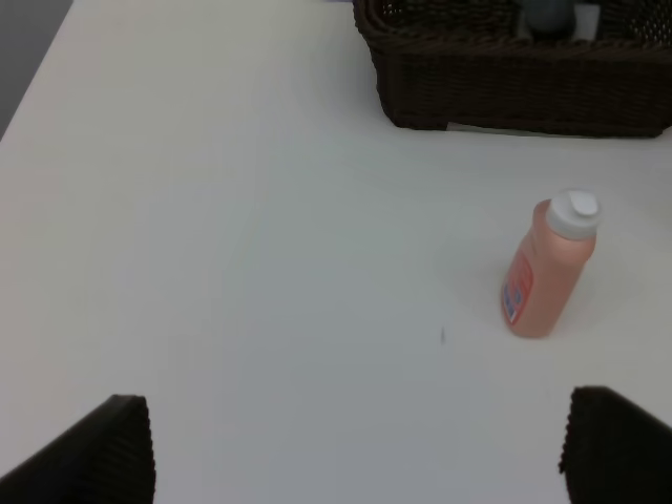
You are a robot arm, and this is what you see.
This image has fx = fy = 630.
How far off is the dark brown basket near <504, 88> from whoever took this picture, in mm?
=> The depth is 480 millimetres.
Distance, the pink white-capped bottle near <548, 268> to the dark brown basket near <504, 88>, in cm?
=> Just about 18.5 centimetres.
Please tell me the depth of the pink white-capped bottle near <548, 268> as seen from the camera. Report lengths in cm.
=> About 35.1 centimetres from the camera.
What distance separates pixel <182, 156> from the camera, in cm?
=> Roughly 50.9 centimetres.
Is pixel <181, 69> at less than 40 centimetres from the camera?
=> Nope
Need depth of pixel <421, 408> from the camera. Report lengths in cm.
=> Estimated at 38.2 centimetres.
